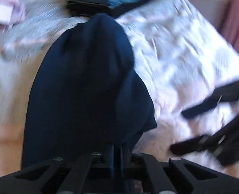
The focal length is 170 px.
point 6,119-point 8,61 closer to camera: point 6,119
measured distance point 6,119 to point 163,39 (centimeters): 39.2
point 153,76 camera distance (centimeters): 31.4
